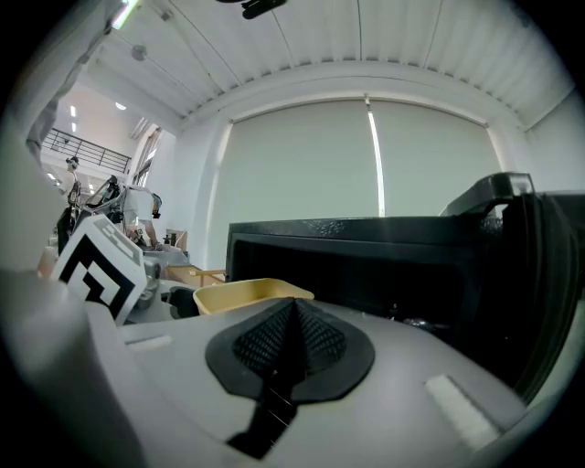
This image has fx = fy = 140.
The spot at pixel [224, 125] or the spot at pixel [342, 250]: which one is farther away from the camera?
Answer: the spot at pixel [224, 125]
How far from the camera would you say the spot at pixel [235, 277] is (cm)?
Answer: 26.5 centimetres
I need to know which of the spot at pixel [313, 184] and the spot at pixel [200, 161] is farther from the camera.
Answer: the spot at pixel [200, 161]
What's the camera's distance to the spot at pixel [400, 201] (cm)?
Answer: 93.9 centimetres
